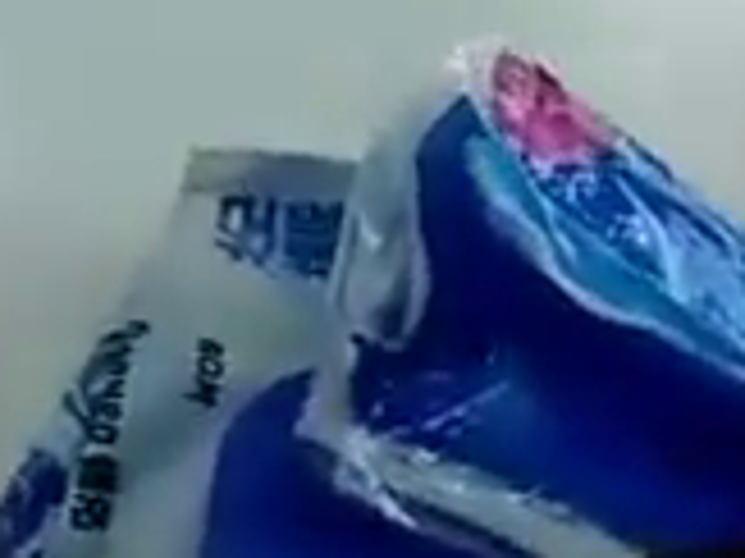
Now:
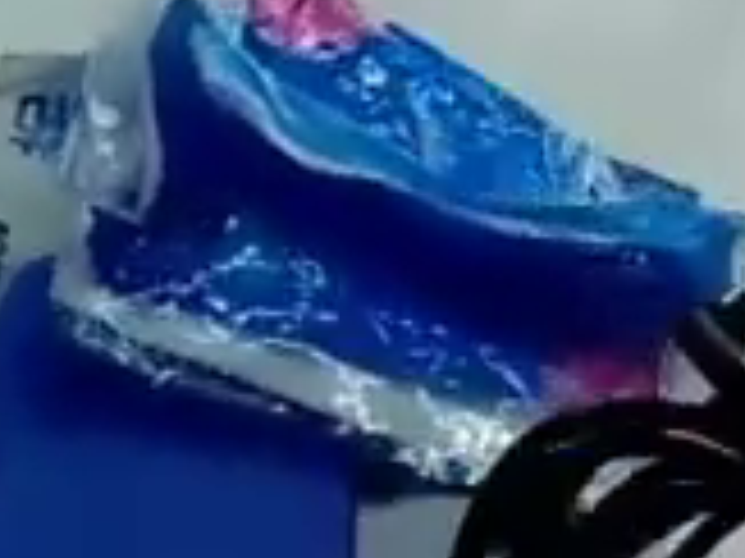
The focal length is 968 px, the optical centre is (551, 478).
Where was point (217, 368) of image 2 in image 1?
[480, 525]
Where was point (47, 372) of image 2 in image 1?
[291, 523]
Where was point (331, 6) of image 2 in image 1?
[568, 115]
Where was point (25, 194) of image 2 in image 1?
[241, 309]
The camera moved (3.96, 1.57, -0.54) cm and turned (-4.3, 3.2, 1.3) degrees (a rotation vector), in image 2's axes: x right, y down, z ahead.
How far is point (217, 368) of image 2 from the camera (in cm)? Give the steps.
Same point in image 1: (480, 525)
Lens distortion: too large to triangulate
Depth by eye: about 16.2 cm
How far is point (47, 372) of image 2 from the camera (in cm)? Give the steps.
Same point in image 1: (291, 523)
Lens distortion: too large to triangulate
Depth by eye: about 15.6 cm
